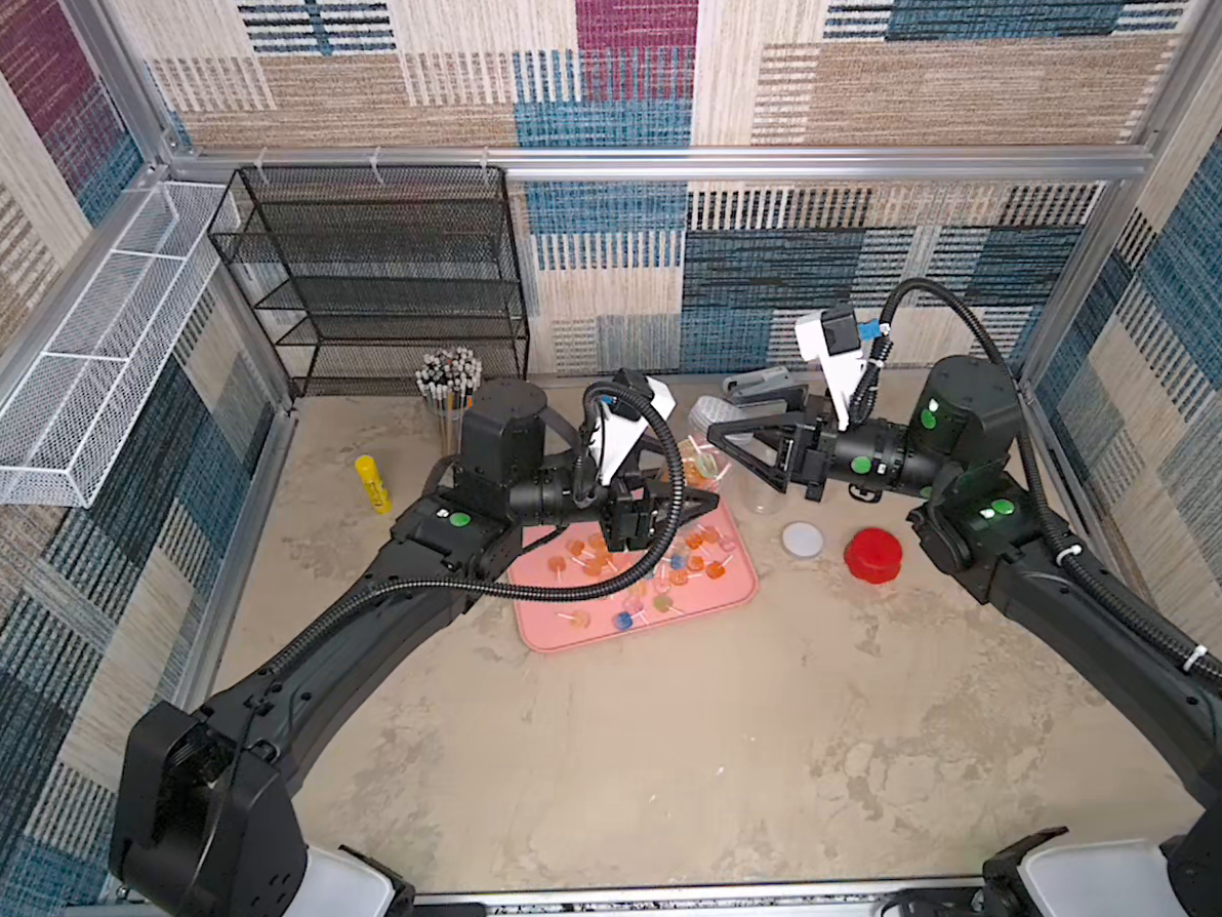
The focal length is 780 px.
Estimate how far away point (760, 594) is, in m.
0.990
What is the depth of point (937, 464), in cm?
61.3
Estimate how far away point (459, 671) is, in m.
0.936
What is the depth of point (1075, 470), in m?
1.164
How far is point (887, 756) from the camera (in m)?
0.865
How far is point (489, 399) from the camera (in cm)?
60.3
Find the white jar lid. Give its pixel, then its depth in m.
(803, 539), 1.037 m
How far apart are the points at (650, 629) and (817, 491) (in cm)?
40.3
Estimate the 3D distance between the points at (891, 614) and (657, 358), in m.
0.533
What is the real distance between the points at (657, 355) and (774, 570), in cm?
41.6
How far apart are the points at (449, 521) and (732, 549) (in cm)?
53.0
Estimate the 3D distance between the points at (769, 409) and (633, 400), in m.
0.199
